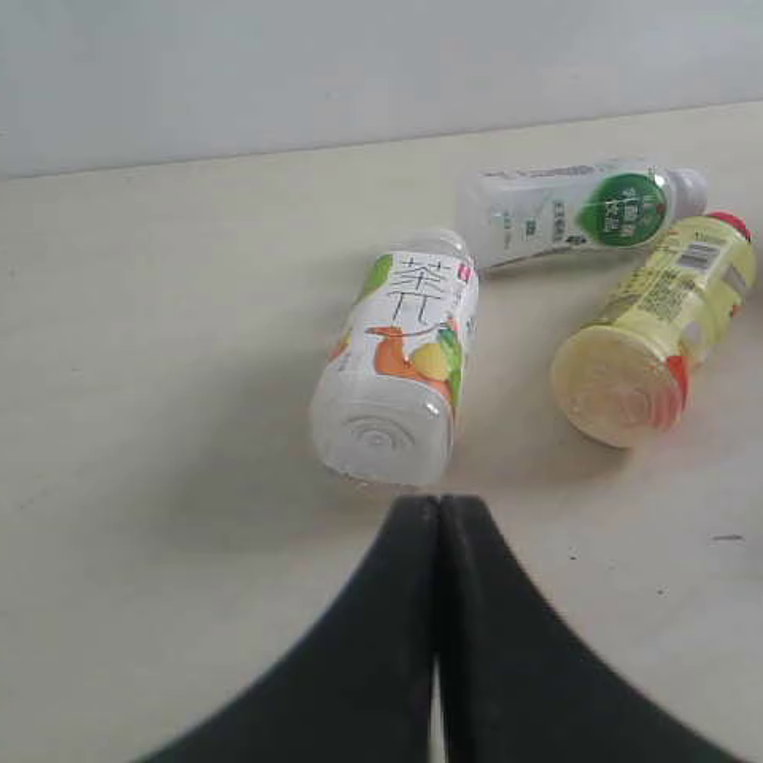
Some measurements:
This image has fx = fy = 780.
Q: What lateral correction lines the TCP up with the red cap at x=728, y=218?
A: right: 18.3cm
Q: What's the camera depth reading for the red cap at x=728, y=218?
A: roughly 49.8cm
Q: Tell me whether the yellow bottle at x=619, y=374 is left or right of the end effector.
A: right
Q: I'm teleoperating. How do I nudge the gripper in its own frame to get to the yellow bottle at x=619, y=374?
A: right: 8.5cm; down: 7.2cm; forward: 24.4cm
